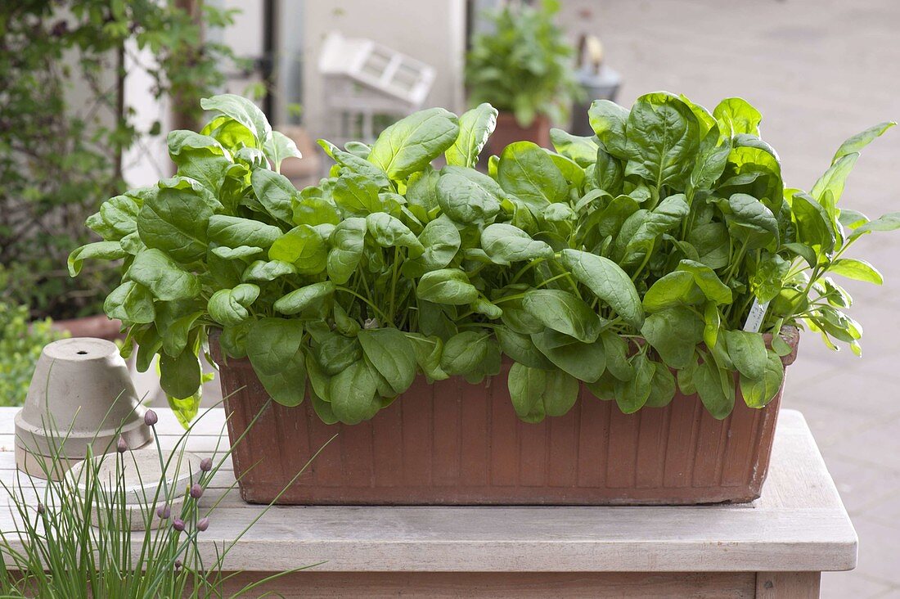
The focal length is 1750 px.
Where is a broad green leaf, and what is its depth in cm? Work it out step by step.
Position in the image: (662, 140)
Endpoints: (659, 92), (660, 188)
Apparent size = sqrt((660 - 659)**2 + (188 - 92)**2) = 96 px
Real size ~ 8.3 cm
Depth = focal length * real size / apparent size = 1750 * 8.3 / 96 = 151.3 cm
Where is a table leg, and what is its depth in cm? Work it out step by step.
Position in the image: (788, 584)
Endpoints: (756, 586), (818, 584)
Apparent size = sqrt((818 - 756)**2 + (586 - 584)**2) = 62 px
Real size ~ 5.5 cm
Depth = focal length * real size / apparent size = 1750 * 5.5 / 62 = 155.2 cm
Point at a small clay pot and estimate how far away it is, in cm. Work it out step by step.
Position in the image: (77, 407)
Endpoints: (26, 472), (118, 348)
Apparent size = sqrt((118 - 26)**2 + (472 - 348)**2) = 154 px
Real size ~ 14.4 cm
Depth = focal length * real size / apparent size = 1750 * 14.4 / 154 = 163.6 cm
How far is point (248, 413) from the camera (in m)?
1.55
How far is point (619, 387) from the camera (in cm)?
149.5
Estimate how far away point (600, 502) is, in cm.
158.3
